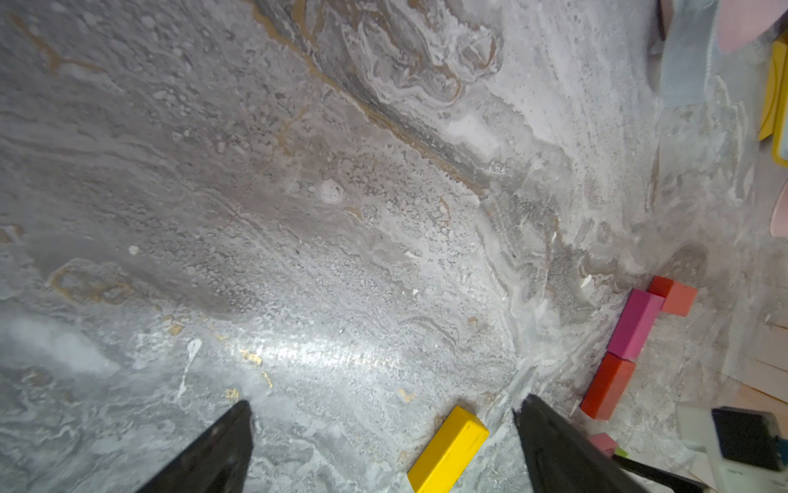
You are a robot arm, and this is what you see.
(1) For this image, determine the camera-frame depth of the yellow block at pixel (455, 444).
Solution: I'd estimate 18.6 cm.
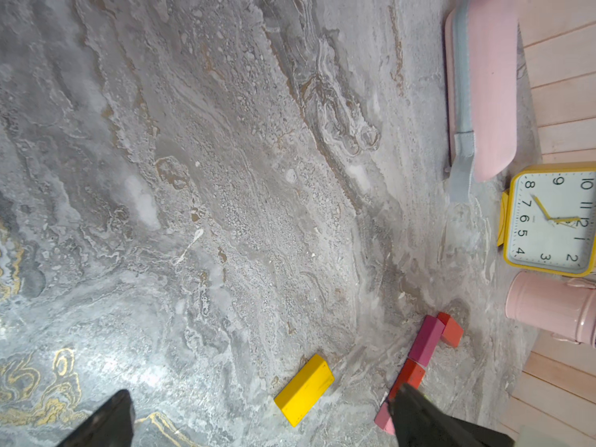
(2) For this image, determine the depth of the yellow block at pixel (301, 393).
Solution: I'd estimate 24.8 cm.
